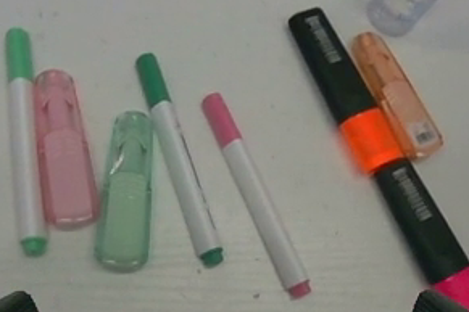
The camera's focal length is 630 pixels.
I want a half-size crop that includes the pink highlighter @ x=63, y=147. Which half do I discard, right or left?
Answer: Right
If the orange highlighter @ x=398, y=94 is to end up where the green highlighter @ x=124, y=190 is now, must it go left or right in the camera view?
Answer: Left
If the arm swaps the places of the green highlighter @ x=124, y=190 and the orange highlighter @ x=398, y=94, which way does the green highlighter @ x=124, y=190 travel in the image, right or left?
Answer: Right
